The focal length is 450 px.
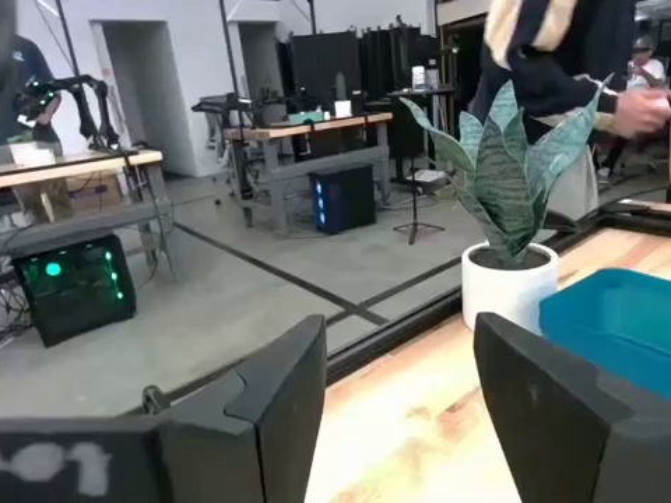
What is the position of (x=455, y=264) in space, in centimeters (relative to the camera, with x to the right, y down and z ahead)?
(76.1, 8.5, 283.0)

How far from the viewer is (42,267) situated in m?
2.309

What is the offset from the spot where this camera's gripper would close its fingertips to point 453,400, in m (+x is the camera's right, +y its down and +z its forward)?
(0.081, 0.103, 0.258)

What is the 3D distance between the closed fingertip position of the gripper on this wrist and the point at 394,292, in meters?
2.480

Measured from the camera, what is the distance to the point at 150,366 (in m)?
2.112

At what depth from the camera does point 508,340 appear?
0.281 feet

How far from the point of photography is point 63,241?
232.8 centimetres

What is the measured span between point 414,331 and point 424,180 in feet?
11.343

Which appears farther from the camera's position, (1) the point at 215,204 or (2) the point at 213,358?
(1) the point at 215,204

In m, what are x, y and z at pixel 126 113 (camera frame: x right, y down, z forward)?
(-2.327, -1.539, 5.206)

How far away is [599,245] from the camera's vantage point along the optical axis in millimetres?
637

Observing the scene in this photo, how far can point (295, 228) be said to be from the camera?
12.921ft

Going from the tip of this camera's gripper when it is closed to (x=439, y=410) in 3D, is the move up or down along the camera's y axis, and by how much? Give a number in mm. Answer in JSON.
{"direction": "down", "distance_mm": 107}

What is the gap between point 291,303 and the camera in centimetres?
256.2

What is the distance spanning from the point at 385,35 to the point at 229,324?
2876 millimetres

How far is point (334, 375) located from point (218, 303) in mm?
2367

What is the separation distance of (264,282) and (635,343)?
101.82 inches

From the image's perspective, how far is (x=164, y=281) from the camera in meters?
3.103

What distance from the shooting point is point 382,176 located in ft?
13.621

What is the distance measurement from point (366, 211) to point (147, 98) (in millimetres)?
2956

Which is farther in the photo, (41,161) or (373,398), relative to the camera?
(41,161)

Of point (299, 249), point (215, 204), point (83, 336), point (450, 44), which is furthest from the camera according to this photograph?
point (215, 204)

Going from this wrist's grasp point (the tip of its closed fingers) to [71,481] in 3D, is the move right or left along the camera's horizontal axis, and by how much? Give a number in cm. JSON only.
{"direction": "left", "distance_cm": 3.8}

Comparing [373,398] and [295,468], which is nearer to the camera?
[295,468]

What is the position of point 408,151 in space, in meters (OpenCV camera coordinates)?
(0.704, -0.949, 4.281)

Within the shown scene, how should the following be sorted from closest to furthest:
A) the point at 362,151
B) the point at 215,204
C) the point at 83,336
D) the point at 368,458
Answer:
the point at 368,458 → the point at 83,336 → the point at 362,151 → the point at 215,204

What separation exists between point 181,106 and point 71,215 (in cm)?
269.2
